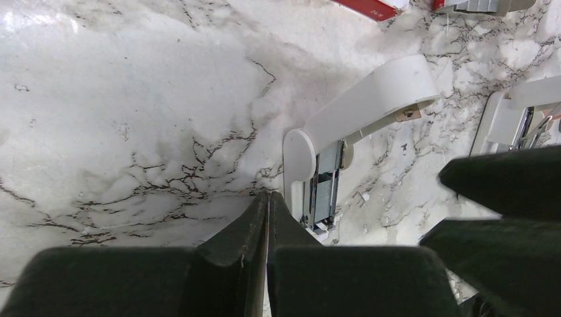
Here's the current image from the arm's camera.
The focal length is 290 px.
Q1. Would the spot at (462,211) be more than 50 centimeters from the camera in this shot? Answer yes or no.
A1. no

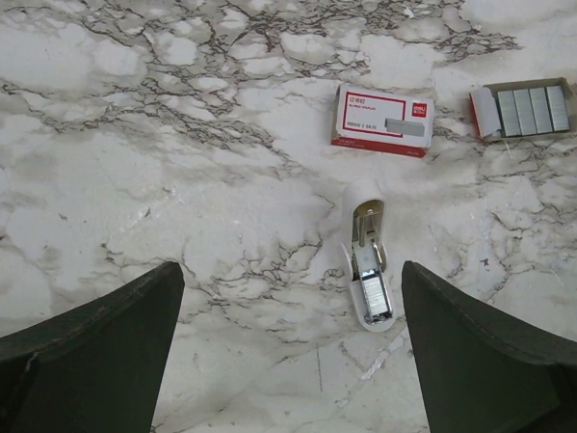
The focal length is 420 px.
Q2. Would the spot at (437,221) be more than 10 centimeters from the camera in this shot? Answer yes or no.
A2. yes

